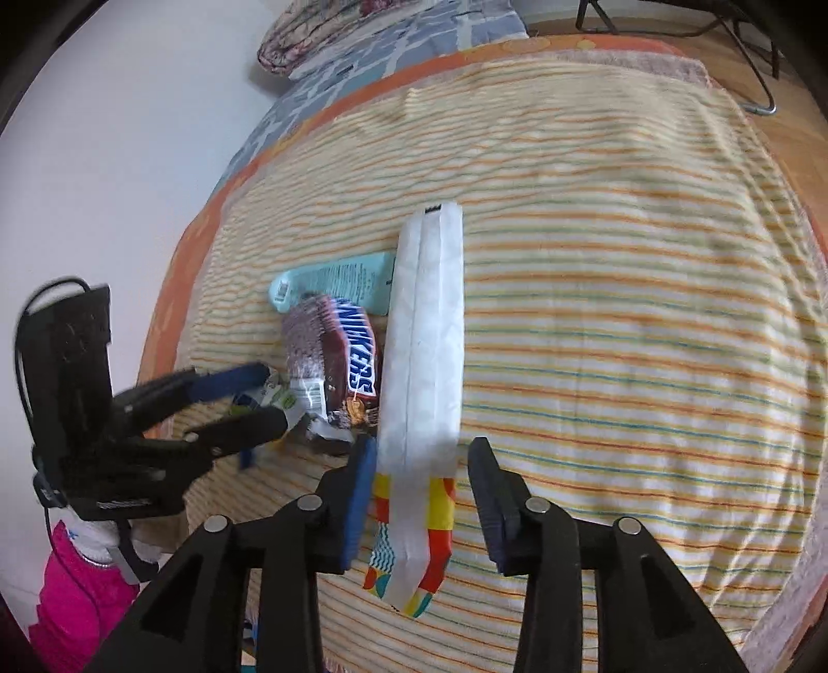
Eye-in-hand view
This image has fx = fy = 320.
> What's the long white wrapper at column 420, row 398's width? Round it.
3 cm
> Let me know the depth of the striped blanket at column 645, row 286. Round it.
11 cm
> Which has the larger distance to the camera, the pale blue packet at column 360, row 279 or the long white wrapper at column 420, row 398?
the pale blue packet
